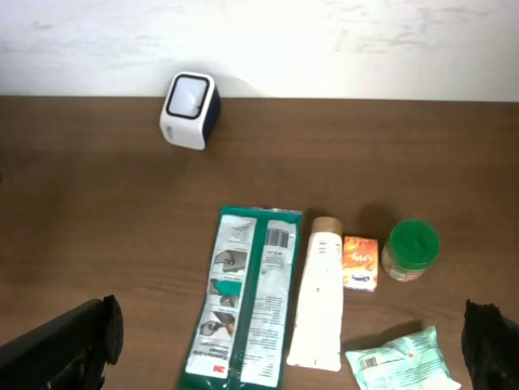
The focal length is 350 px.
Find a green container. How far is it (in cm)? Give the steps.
Pixel: (412, 245)
Opposite edges: (396, 278), (424, 222)
Span in the image = √((424 - 396)² + (278 - 222)²) = 63 px
Physical span ≈ 9.2 cm
Distance = focal length · physical span / span in the image = 350 · 9.2 / 63 = 51.1 cm
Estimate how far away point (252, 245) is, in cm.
56.4
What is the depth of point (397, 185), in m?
0.618
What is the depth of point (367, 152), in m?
0.660
